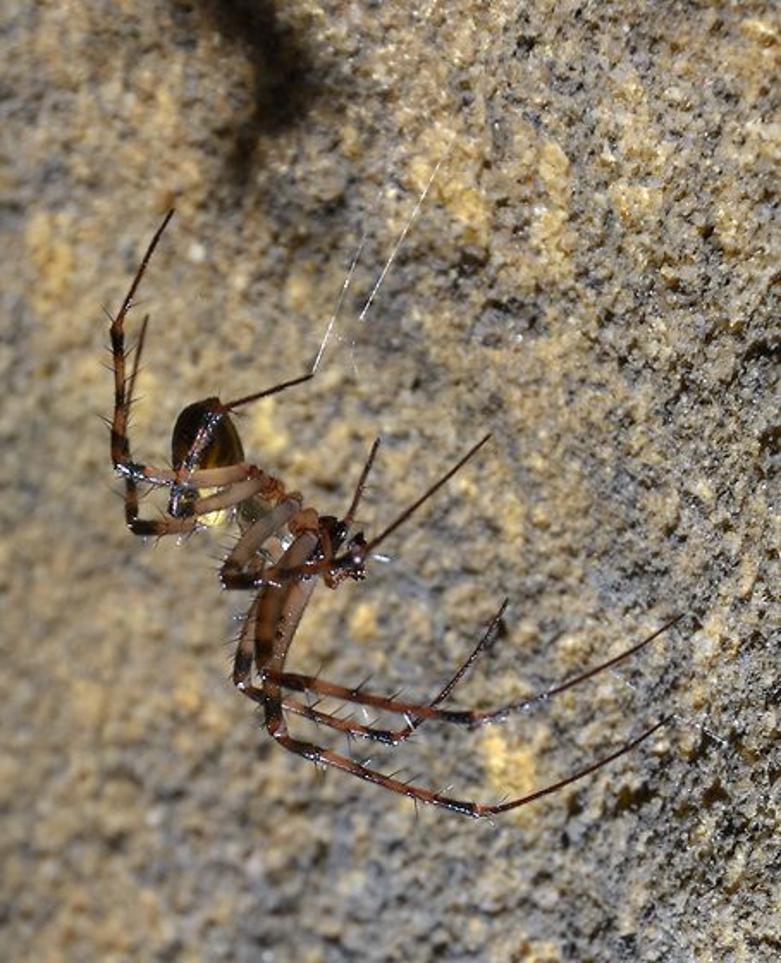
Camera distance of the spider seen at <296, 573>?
65 mm

